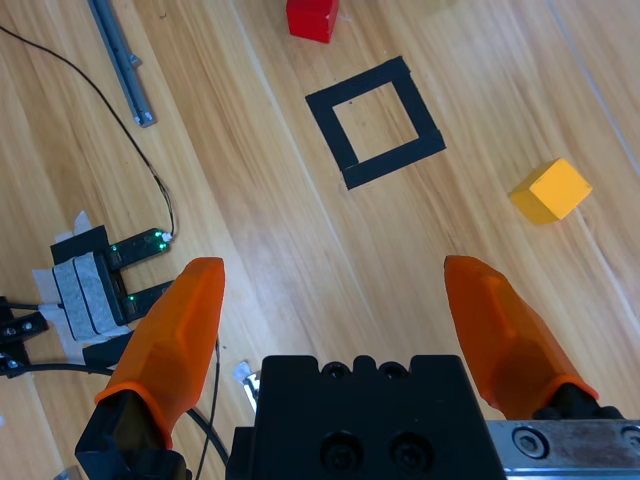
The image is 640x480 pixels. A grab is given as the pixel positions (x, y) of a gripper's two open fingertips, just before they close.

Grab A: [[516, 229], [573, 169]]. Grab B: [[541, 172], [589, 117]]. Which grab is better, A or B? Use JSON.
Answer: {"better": "A", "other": "finger_hits_object"}

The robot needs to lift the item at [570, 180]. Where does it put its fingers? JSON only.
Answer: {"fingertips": [[516, 168], [566, 222]]}

